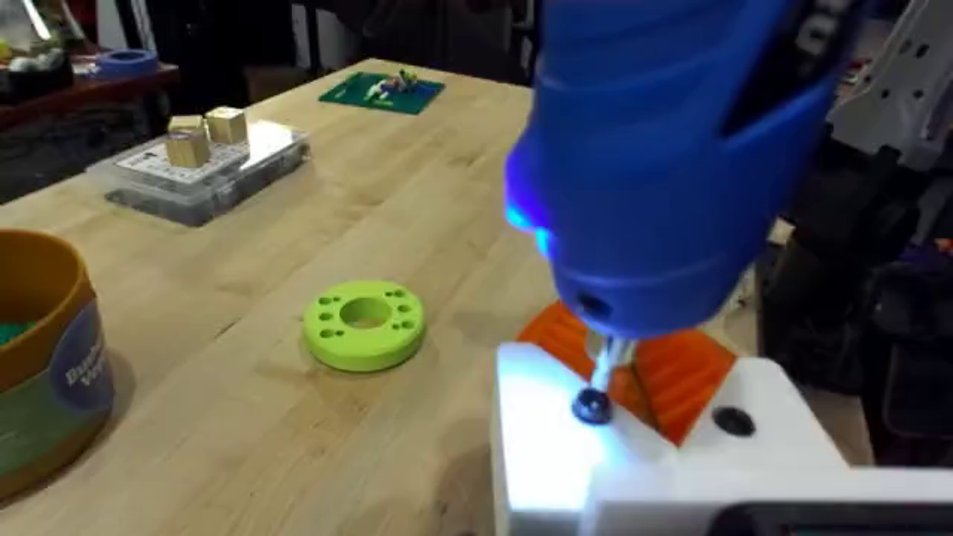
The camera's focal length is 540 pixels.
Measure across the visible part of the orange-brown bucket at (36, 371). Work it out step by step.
Real size ≈ 13.4 cm
Opposite edges: (58, 238), (58, 472)
Size in pixels = 472 − 238 = 234 px
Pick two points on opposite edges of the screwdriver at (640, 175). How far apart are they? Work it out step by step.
Real size ≈ 4.2 cm
Opposite edges: (524, 129), (770, 228)
Size in pixels = √((770 − 524)² + (228 − 129)²) = 265 px
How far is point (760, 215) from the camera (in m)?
0.083
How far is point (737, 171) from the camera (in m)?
0.076
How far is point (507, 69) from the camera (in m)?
1.884
